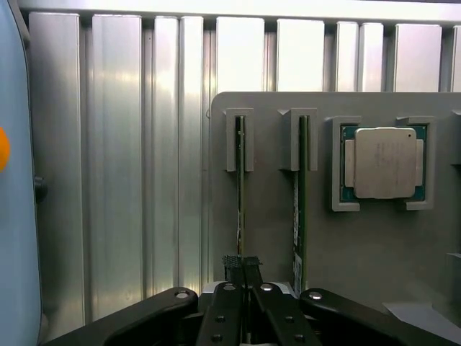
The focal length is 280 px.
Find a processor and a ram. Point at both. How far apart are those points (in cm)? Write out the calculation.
Processor: pixel (383, 162), depth ≈ 17.0 cm
Ram: pixel (240, 187), depth ≈ 16.7 cm
Offset across the image ≈ 8.8 cm
Depth offset = 17.0 - 16.7 = 0.3 cm
Total distance = sqrt(offset across the image^2 + depth offset^2) = sqrt(8.8^2 + 0.3^2) = 8.8 cm
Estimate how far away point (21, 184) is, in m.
0.151
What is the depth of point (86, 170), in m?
0.187
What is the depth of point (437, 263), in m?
0.190
